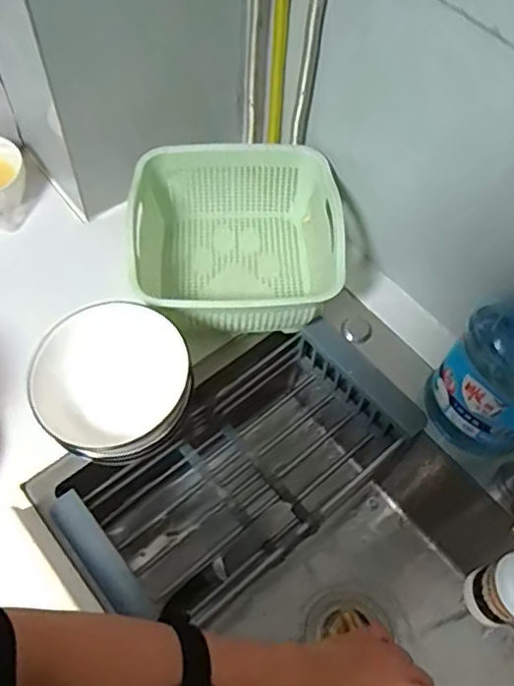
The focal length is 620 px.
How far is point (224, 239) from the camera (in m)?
0.698
